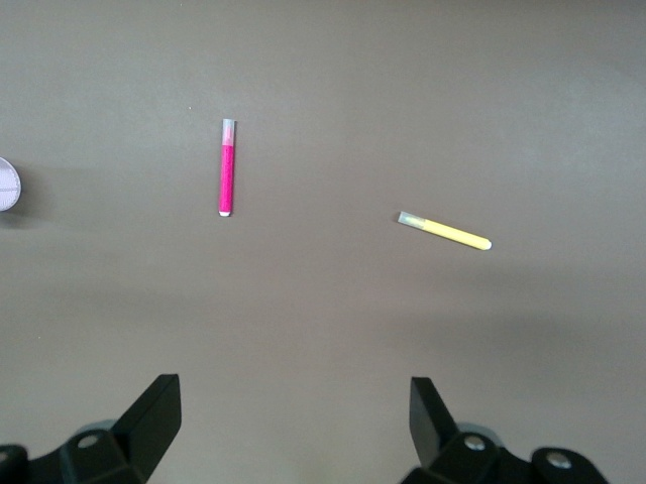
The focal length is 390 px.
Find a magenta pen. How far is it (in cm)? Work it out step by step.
Pixel: (227, 125)
Edge pixels: (225, 216), (229, 119)
Size in the image = sqrt((229 - 225)^2 + (216 - 119)^2) = 97 px
True size ≈ 13.3 cm
Distance = focal length * true size / size in the image = 390 * 13.3 / 97 = 53.5 cm
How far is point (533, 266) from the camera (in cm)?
54.5
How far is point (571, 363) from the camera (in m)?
0.57
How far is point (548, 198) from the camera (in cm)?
52.7
